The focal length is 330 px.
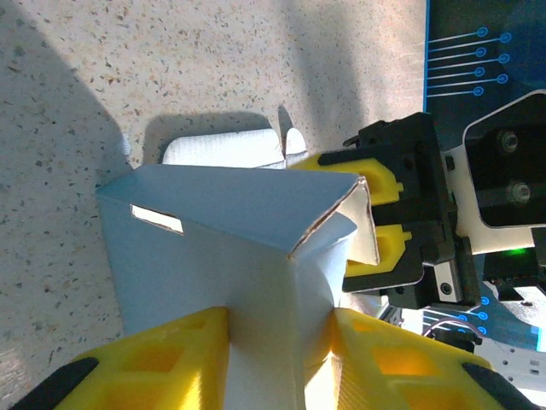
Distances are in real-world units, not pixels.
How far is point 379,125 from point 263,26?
0.14m

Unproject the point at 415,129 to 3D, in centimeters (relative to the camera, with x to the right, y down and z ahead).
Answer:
(6.7, -3.5, 15.6)

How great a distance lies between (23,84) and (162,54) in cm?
7.3

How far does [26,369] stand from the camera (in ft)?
0.47

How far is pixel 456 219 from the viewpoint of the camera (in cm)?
16.3

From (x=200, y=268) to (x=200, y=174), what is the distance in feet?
0.15

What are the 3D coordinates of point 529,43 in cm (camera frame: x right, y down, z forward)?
(47.4, -29.6, 60.8)

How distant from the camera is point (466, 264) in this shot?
15.7 centimetres

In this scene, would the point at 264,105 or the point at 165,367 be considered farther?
the point at 264,105

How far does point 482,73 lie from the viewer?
2.154 ft

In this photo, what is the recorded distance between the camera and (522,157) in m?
0.11

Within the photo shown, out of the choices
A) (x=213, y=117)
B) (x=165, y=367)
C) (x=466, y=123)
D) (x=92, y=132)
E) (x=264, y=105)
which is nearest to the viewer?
(x=165, y=367)

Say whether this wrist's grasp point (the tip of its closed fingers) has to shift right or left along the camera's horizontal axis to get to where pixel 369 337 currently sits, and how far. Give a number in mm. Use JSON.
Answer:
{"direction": "right", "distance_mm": 20}

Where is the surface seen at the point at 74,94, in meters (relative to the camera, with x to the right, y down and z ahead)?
(-0.090, -0.050, 0.149)

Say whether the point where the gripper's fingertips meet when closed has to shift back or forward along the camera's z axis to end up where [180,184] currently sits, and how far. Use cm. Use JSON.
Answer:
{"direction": "forward", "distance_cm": 3.4}

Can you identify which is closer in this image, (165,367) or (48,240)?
(165,367)

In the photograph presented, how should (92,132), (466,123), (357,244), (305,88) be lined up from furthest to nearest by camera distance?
(466,123) > (305,88) > (92,132) > (357,244)

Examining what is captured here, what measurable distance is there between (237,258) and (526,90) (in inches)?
30.05

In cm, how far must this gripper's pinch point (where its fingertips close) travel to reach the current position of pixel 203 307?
2.5

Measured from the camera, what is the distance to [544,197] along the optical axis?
0.350 ft

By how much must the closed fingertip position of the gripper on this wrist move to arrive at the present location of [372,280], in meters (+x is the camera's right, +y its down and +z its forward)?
(0.040, -0.002, 0.046)

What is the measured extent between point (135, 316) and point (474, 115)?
74.8 centimetres

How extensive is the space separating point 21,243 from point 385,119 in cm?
46.6

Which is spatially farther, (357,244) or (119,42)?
(119,42)

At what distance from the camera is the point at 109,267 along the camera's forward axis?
6.64 inches

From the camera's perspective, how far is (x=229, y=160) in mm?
232

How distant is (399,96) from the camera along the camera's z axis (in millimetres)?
538
